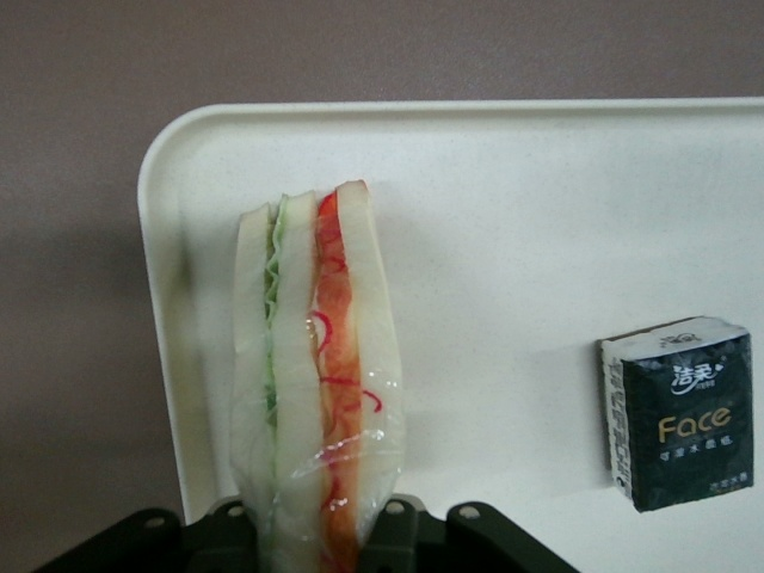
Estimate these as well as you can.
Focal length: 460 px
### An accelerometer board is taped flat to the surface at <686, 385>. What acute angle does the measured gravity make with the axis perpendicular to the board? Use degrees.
3°

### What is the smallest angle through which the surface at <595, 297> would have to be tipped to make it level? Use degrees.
1°

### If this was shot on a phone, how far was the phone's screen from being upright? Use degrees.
78°

